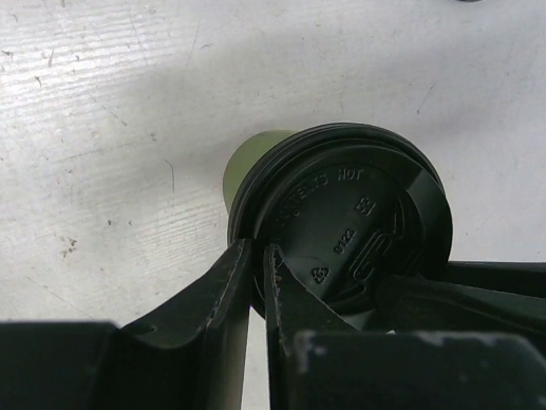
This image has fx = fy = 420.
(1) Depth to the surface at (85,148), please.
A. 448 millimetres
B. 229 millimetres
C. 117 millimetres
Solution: B. 229 millimetres
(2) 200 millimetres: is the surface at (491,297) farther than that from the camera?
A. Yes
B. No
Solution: B. No
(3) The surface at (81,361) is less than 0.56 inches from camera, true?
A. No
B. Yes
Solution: A. No
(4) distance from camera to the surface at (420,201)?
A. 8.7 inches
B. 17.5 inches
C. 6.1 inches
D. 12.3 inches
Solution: C. 6.1 inches
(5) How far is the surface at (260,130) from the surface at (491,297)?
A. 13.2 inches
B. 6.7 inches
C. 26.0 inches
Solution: B. 6.7 inches
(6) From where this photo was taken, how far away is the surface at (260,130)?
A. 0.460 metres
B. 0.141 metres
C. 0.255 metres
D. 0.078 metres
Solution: C. 0.255 metres
